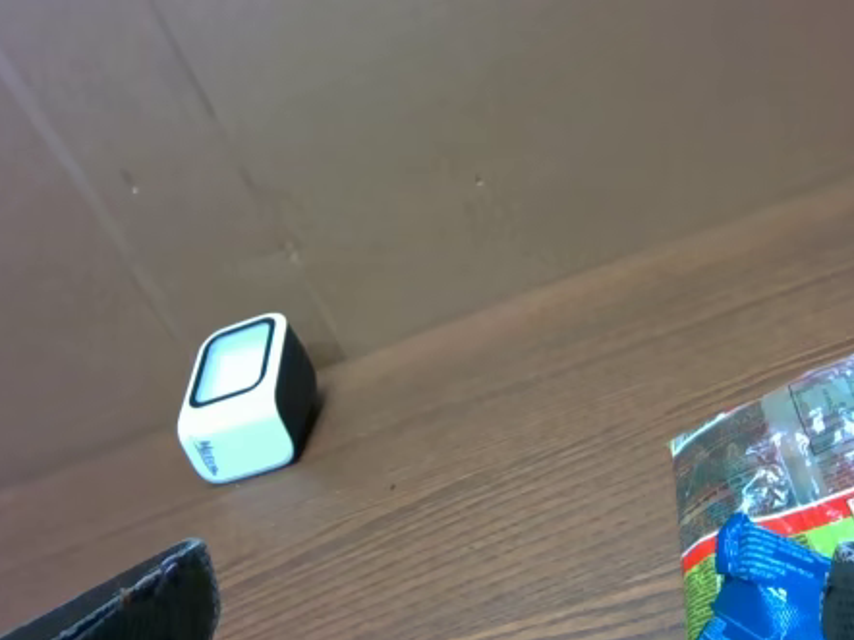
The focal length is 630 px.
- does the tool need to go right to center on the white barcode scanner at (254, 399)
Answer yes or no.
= No
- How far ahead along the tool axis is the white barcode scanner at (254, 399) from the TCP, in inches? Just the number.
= 14
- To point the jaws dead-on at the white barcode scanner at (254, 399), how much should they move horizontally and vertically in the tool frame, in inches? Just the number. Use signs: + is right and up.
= [-8, -7]
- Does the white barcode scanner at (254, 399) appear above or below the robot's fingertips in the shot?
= Above
